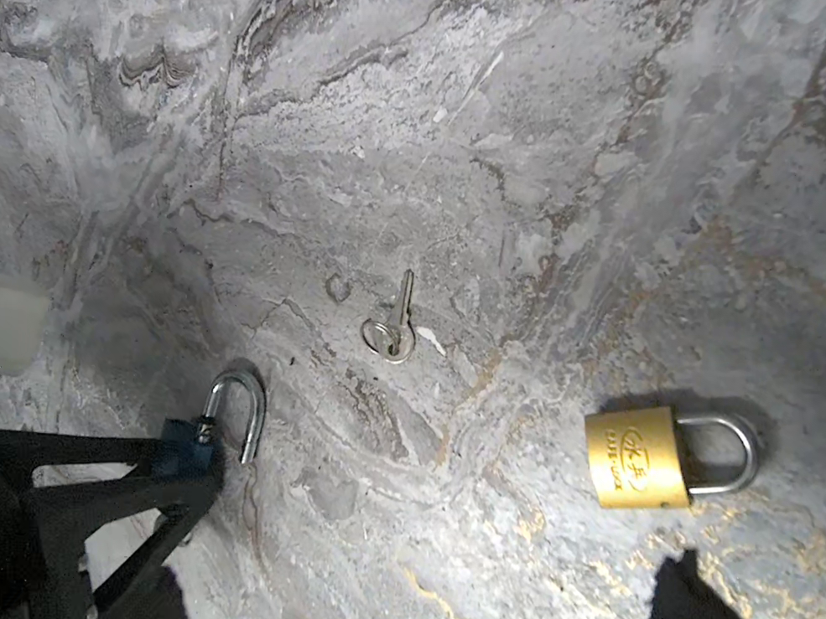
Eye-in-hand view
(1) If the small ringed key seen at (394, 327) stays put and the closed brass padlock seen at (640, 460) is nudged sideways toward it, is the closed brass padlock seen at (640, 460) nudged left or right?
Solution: left
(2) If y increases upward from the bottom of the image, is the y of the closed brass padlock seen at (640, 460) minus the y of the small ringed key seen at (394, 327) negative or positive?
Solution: negative
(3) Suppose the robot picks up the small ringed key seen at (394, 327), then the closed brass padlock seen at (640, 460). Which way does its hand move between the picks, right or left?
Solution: right
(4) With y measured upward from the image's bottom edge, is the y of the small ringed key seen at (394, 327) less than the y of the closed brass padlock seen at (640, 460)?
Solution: no
